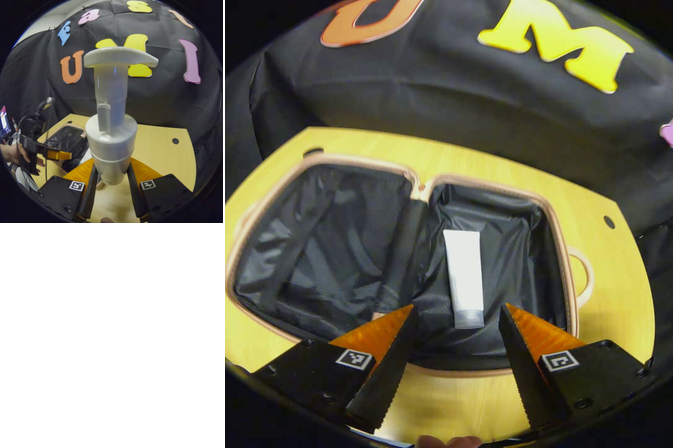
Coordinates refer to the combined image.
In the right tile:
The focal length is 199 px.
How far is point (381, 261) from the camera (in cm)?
21.1
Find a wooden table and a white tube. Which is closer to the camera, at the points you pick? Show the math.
Wooden table: pixel (616, 292), depth ~ 34.5 cm
White tube: pixel (464, 277), depth ~ 25.4 cm
Depths: 25.4 < 34.5
Closer to the camera: white tube
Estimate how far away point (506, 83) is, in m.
0.319
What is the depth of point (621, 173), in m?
0.483
